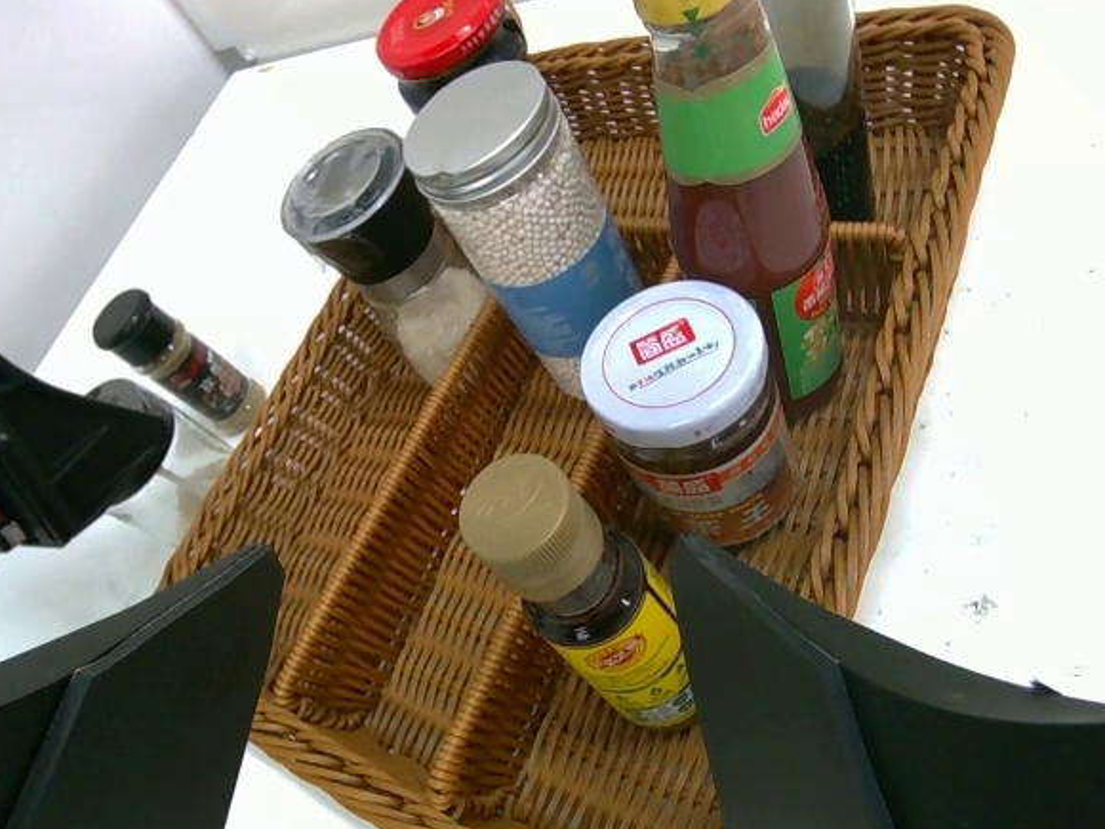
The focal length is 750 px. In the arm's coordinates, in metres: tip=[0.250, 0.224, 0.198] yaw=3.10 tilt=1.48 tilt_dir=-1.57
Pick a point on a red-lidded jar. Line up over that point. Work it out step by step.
Red-lidded jar: at (433, 39)
Going straight down, the gripper lands at: (616, 679)
Gap right in the image ≈ -0.036 m
Gap up in the image ≈ 0.279 m
Image right, in the arm's axes = (cos(yaw), sin(yaw)) = (cos(3.10), sin(3.10)) = (-0.999, 0.042)
Image up, in the arm's axes = (-sin(yaw), cos(yaw)) = (-0.042, -0.999)
Move = gap right × image right + gap up × image up = -0.036 × (-0.999, 0.042) + 0.279 × (-0.042, -0.999) = (0.024, -0.280) m
Target = tip + move = (0.250, 0.224) + (0.024, -0.280) = (0.274, -0.056) m
Length of the move = √(0.024² + (-0.280)²) = 0.281 m
Lined up before the move (within 0.02 m)? 0.281 ≥ 0.02, so no
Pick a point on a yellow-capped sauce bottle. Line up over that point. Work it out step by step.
Yellow-capped sauce bottle: at (595, 597)
Going straight down, the gripper lands at: (616, 679)
Gap right in the image ≈ 0.007 m, ignoring height (the point only appears left of the landing spot because of the viewpoint)
Gap up in the image ≈ 0.011 m
Image right, in the arm's axes = (cos(yaw), sin(yaw)) = (cos(3.10), sin(3.10)) = (-0.999, 0.042)
Image up, in the arm's axes = (-sin(yaw), cos(yaw)) = (-0.042, -0.999)
Move = gap right × image right + gap up × image up = 0.007 × (-0.999, 0.042) + 0.011 × (-0.042, -0.999) = (-0.007, -0.011) m
Target = tip + move = (0.250, 0.224) + (-0.007, -0.011) = (0.243, 0.213) m
Length of the move = √((-0.007)² + (-0.011)²) = 0.013 m
Lined up before the move (within 0.02 m)? 0.013 < 0.02, so yes
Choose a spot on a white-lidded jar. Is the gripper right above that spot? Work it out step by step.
White-lidded jar: at (675, 368)
Going straight down, the gripper lands at: (616, 679)
Gap right in the image ≈ 0.034 m
Gap up in the image ≈ 0.093 m
Image right, in the arm's axes = (cos(yaw), sin(yaw)) = (cos(3.10), sin(3.10)) = (-0.999, 0.042)
Image up, in the arm's axes = (-sin(yaw), cos(yaw)) = (-0.042, -0.999)
Move = gap right × image right + gap up × image up = 0.034 × (-0.999, 0.042) + 0.093 × (-0.042, -0.999) = (-0.038, -0.091) m
Target = tip + move = (0.250, 0.224) + (-0.038, -0.091) = (0.212, 0.133) m
Length of the move = √((-0.038)² + (-0.091)²) = 0.099 m
Lined up (within 0.02 m)? 0.099 ≥ 0.02, so no
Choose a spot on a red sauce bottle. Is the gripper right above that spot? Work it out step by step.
Red sauce bottle: at (747, 201)
Going straight down, the gripper lands at: (616, 679)
Gap right in the image ≈ 0.070 m
Gap up in the image ≈ 0.127 m
Image right, in the arm's axes = (cos(yaw), sin(yaw)) = (cos(3.10), sin(3.10)) = (-0.999, 0.042)
Image up, in the arm's axes = (-sin(yaw), cos(yaw)) = (-0.042, -0.999)
Move = gap right × image right + gap up × image up = 0.070 × (-0.999, 0.042) + 0.127 × (-0.042, -0.999) = (-0.075, -0.124) m
Target = tip + move = (0.250, 0.224) + (-0.075, -0.124) = (0.175, 0.100) m
Length of the move = √((-0.075)² + (-0.124)²) = 0.145 m
Lined up (within 0.02 m)? 0.145 ≥ 0.02, so no
